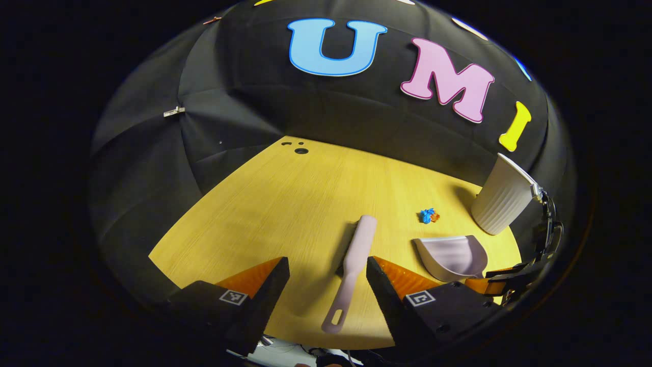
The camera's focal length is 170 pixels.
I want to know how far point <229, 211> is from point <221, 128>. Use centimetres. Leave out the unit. 46.3
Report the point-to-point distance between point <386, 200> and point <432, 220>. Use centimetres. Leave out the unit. 14.5
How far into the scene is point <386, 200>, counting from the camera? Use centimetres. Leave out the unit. 41.0
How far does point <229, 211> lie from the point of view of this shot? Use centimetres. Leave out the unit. 31.1
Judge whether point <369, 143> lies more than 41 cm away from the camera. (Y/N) Y
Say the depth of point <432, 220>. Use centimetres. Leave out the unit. 35.5
